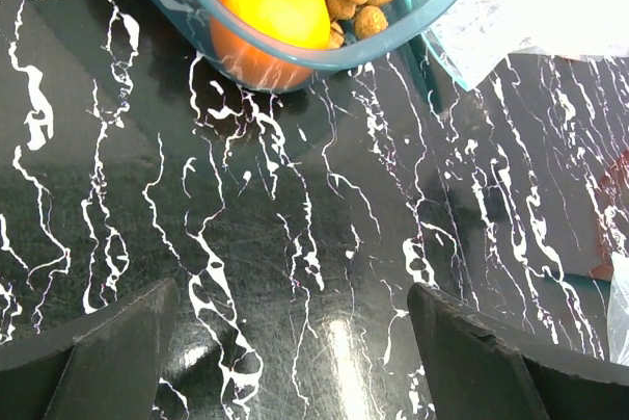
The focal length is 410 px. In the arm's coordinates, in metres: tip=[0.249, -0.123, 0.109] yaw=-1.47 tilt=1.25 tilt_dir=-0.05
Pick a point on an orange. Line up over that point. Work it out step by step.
Orange: at (291, 15)
Spot straight below the gripper: (220, 328)
Offset right in the image ≈ 0.008 m
Offset up in the image ≈ 0.173 m
Image right, in the arm's axes = (cos(yaw), sin(yaw)) = (cos(-1.47), sin(-1.47)) = (0.101, -0.995)
Image up, in the arm's axes = (-sin(yaw), cos(yaw)) = (0.995, 0.101)
Move = offset right × image right + offset up × image up = 0.008 × (0.101, -0.995) + 0.173 × (0.995, 0.101) = (0.173, 0.010) m
New position = tip + move = (0.249, -0.123) + (0.173, 0.010) = (0.422, -0.113) m
Distance to move = √(0.173² + 0.010²) = 0.173 m
Lined up before moving (within 0.02 m)? 0.173 ≥ 0.02, so no
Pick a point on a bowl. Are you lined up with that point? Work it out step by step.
Bowl: at (411, 15)
Spot straight below the gripper: (220, 328)
Offset right in the image ≈ 0.094 m
Offset up in the image ≈ 0.207 m
Image right, in the arm's axes = (cos(yaw), sin(yaw)) = (cos(-1.47), sin(-1.47)) = (0.101, -0.995)
Image up, in the arm's axes = (-sin(yaw), cos(yaw)) = (0.995, 0.101)
Move = offset right × image right + offset up × image up = 0.094 × (0.101, -0.995) + 0.207 × (0.995, 0.101) = (0.215, -0.073) m
New position = tip + move = (0.249, -0.123) + (0.215, -0.073) = (0.464, -0.196) m
Distance to move = √(0.215² + (-0.073)²) = 0.227 m
Lined up (within 0.02 m)? 0.227 ≥ 0.02, so no
